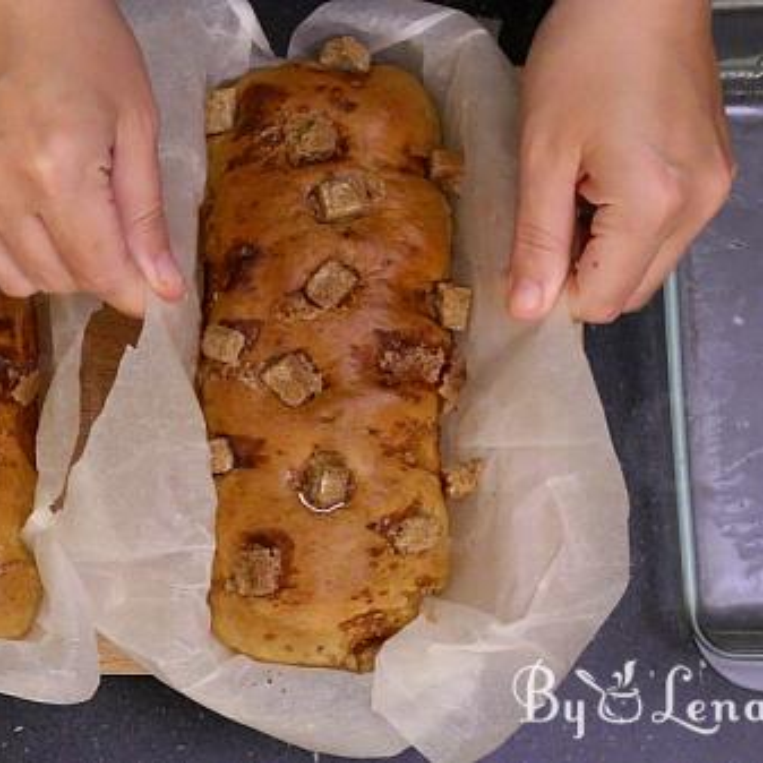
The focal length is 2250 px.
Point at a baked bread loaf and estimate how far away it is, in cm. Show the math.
Pixel: (327, 356)
Opposite edges: (322, 664), (336, 39)
Apparent size = √((336 - 322)² + (664 - 39)²) = 625 px
True size ≈ 24.2 cm
Distance = focal length · true size / apparent size = 2250 · 24.2 / 625 = 87.1 cm
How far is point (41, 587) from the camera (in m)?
0.897
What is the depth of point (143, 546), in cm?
86.7
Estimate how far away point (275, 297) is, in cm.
87.5
